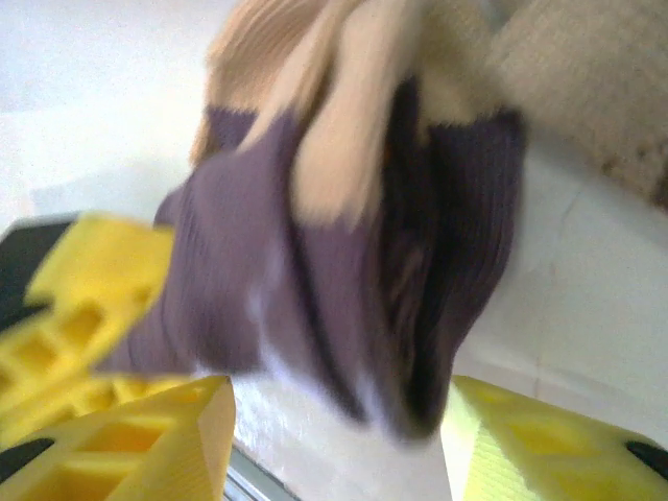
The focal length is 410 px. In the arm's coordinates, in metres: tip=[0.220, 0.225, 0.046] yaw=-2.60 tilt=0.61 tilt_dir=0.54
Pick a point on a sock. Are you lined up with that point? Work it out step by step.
Sock: pixel (346, 281)
Where the gripper would land, going straight down: (407, 321)
Gap right in the picture: about 0.010 m (measured in the arm's xy plane; from this camera angle, the point appears left of the landing spot)
Gap up in the picture: about 0.040 m
Picture right, in the arm's axes = (cos(yaw), sin(yaw)) = (cos(-2.60), sin(-2.60)) = (-0.857, -0.516)
Picture up, in the arm's axes = (-sin(yaw), cos(yaw)) = (0.516, -0.857)
Move = gap right * picture right + gap up * picture up = 0.010 * (-0.857, -0.516) + 0.040 * (0.516, -0.857) = (0.012, -0.039) m
New position = tip + move = (0.220, 0.225) + (0.012, -0.039) = (0.232, 0.186) m
Length of the move = sqrt(0.012^2 + (-0.039)^2) = 0.041 m
Lined up (within 0.02 m)? 0.041 >= 0.02, so no
